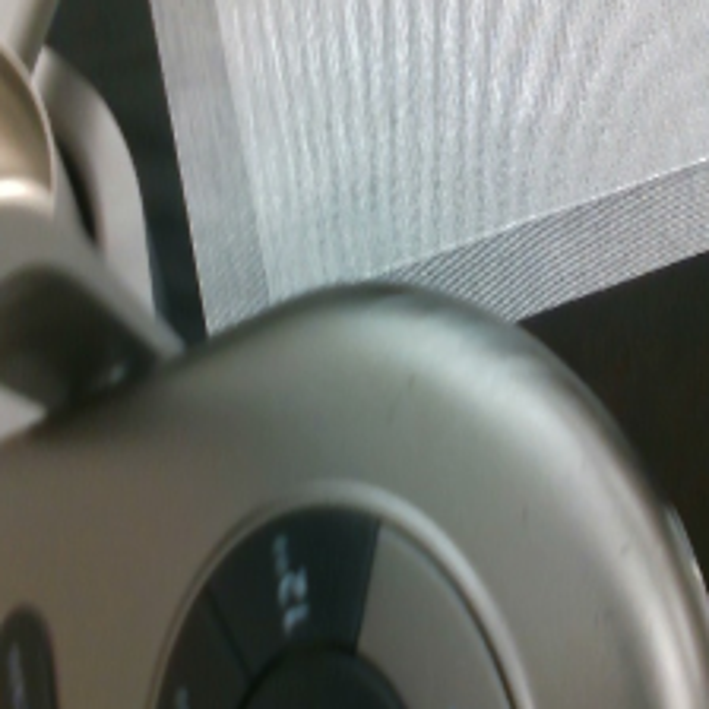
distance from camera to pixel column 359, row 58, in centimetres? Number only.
52.1
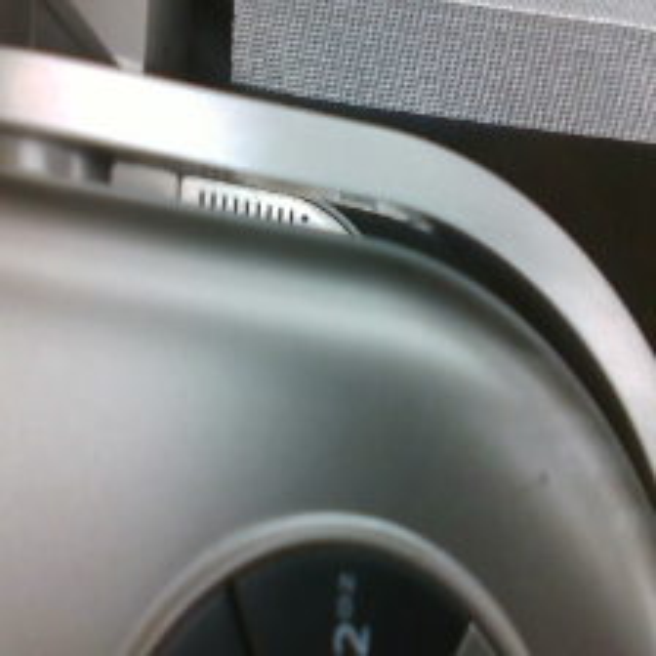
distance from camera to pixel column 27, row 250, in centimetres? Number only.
8.5
